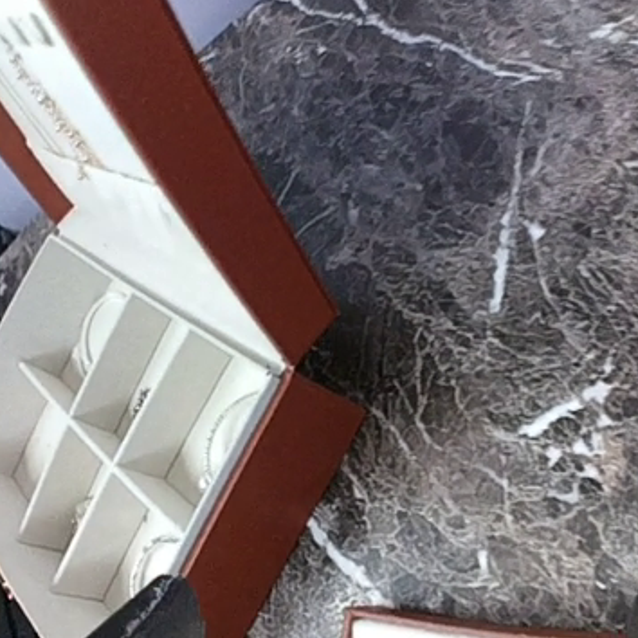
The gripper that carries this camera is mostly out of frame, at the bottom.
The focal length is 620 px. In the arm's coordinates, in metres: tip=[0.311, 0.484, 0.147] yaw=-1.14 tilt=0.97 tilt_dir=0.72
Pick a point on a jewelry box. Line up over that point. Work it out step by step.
Jewelry box: at (139, 435)
Where the gripper would land: (559, 596)
Offset right in the picture ≈ -0.187 m
Offset up in the picture ≈ 0.070 m
Picture right, in the arm's axes = (cos(yaw), sin(yaw)) = (cos(-1.14), sin(-1.14)) = (0.418, -0.909)
Picture up, in the arm's axes = (-sin(yaw), cos(yaw)) = (0.909, 0.418)
Move = offset right · picture right + offset up · picture up = -0.187 · (0.418, -0.909) + 0.070 · (0.909, 0.418) = (-0.015, 0.199) m
Goal = tip + move = (0.311, 0.484) + (-0.015, 0.199) = (0.296, 0.683) m
Length of the move = √((-0.015)² + 0.199²) = 0.200 m
Already lined up (within 0.02 m)? 0.200 ≥ 0.02, so no
